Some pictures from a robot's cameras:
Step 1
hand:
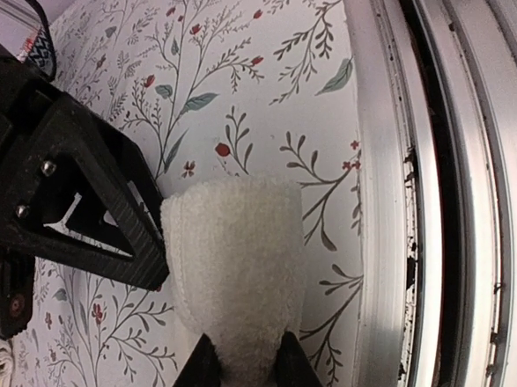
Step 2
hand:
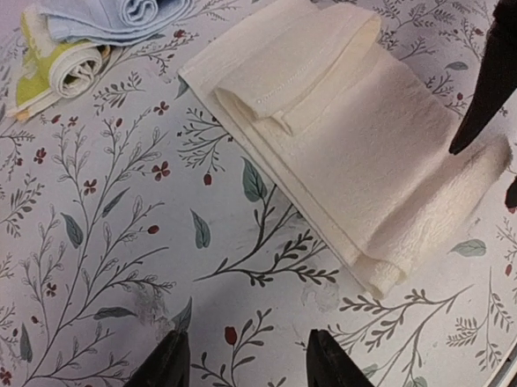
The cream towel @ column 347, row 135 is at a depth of 19.0 centimetres.
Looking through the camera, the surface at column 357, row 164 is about 18.3 centimetres away.
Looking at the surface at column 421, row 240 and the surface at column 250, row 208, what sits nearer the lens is the surface at column 421, row 240.
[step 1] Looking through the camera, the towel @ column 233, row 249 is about 8.2 centimetres away.
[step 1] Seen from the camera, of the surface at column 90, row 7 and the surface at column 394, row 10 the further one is the surface at column 90, row 7.
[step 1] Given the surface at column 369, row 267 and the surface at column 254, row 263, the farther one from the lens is the surface at column 369, row 267.
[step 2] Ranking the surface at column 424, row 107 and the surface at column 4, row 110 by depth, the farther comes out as the surface at column 4, row 110.
